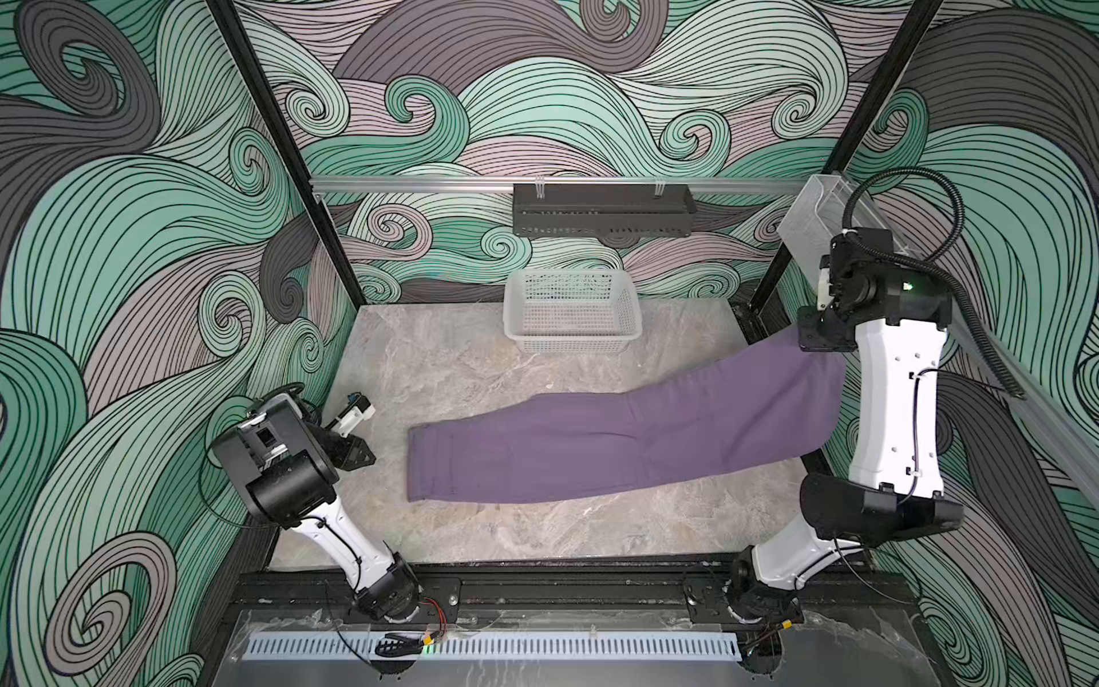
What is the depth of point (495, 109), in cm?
86.6
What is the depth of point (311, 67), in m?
0.803
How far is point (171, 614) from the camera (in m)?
0.639
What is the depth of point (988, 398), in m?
0.635
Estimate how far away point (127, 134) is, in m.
0.574
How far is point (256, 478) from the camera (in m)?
0.491
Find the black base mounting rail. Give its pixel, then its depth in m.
(262, 601), 0.759 m
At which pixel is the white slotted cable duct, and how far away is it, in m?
(332, 648), 0.706 m
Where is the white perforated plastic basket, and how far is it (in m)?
(544, 310), 1.219 m
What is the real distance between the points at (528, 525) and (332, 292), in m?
0.794
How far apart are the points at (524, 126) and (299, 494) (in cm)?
79.6
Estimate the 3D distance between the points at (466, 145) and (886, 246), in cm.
78.4
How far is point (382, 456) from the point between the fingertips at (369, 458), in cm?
2.9
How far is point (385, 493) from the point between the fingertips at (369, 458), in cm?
8.3
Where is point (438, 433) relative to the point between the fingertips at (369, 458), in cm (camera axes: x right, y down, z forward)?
14.1, -4.5, 4.3
